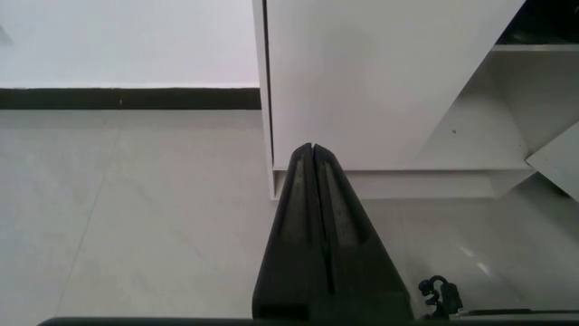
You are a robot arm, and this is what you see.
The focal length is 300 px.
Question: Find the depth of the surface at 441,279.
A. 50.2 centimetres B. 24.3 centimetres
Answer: A

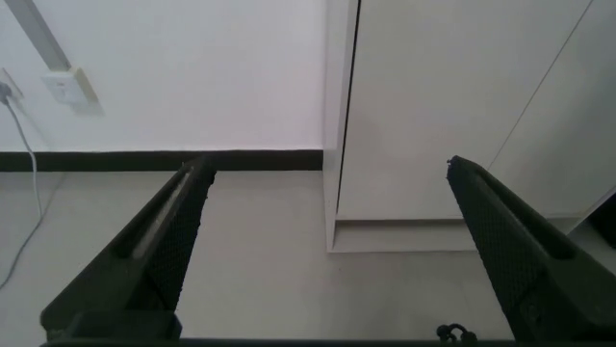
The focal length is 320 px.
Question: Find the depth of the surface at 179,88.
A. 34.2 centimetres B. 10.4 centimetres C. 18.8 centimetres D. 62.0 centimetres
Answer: D

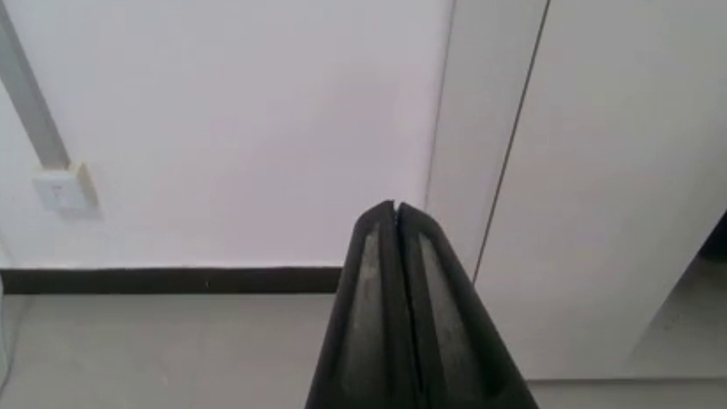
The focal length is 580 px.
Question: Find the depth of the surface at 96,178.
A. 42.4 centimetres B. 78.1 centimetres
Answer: B

